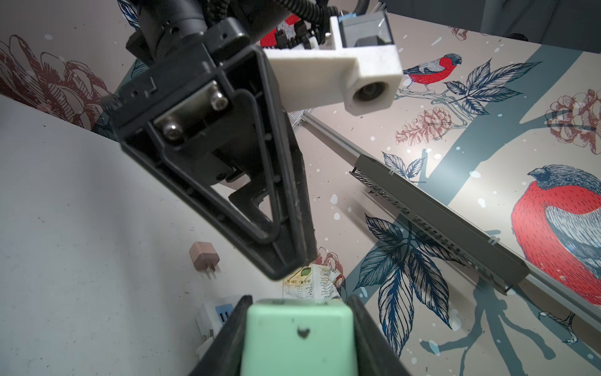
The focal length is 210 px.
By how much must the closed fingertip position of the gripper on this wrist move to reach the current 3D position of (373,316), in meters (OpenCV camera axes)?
(0.214, 0.304, 0.508)

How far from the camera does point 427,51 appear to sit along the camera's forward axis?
76.3 centimetres

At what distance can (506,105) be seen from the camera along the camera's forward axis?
1.967ft

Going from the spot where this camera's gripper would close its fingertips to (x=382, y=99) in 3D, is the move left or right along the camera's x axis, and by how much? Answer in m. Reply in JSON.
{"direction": "right", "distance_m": 0.056}

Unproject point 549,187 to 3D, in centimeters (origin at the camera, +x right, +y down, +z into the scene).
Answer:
(60.0, 0.7, 50.4)

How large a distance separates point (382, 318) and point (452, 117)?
0.604m

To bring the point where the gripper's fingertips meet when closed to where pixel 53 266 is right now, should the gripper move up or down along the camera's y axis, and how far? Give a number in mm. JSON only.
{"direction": "down", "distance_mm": 39}

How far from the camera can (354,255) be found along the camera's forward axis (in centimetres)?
68.2

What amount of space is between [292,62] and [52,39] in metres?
0.657

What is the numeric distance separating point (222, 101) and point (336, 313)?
87 mm

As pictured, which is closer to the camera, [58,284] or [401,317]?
[58,284]

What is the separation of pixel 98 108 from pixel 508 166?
1.079 meters

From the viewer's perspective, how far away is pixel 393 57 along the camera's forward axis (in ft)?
0.387

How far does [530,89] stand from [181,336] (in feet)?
3.148

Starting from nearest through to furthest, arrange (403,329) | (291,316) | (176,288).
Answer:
(291,316) → (176,288) → (403,329)

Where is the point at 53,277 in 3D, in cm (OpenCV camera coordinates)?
(-27.7, 9.8, 23.7)

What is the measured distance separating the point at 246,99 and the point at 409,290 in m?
0.670

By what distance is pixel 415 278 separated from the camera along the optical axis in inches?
23.01

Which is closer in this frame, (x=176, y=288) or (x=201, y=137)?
(x=201, y=137)

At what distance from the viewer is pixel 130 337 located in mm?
242

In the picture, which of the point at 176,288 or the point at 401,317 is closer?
the point at 176,288

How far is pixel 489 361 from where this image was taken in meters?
0.469

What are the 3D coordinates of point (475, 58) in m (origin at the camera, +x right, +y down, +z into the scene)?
(0.567, -0.379, 0.677)

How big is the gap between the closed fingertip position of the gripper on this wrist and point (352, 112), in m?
0.118

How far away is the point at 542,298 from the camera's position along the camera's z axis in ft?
1.499

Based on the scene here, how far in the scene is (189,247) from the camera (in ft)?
1.393

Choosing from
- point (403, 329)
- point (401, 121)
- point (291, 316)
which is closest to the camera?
point (291, 316)
